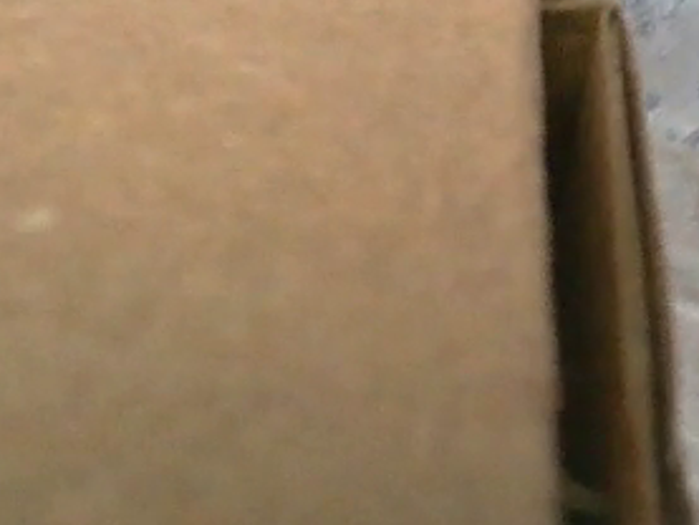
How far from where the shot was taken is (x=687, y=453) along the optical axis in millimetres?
327

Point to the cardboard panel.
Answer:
[112,420]

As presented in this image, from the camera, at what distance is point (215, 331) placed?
0.175 feet

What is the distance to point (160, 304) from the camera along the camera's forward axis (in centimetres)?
5.5

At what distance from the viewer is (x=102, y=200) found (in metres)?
0.059

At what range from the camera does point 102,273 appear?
0.184 feet

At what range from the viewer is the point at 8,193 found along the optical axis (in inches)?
2.36

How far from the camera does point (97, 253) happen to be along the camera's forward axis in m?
0.057
